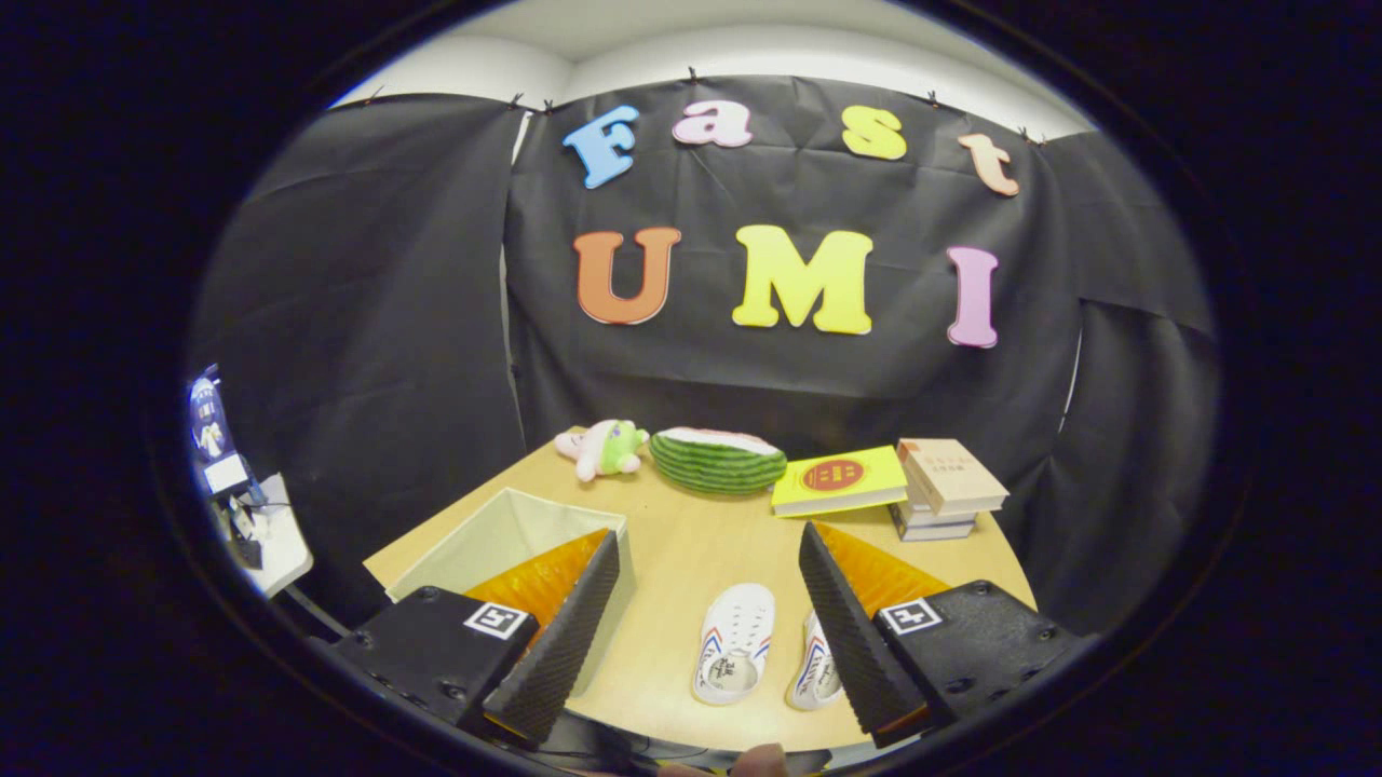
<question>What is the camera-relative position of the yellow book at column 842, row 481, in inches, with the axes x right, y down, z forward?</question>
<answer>(11.1, 8.1, 25.0)</answer>
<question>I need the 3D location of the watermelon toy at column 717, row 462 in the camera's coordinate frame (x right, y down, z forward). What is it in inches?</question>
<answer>(1.3, 6.2, 26.4)</answer>
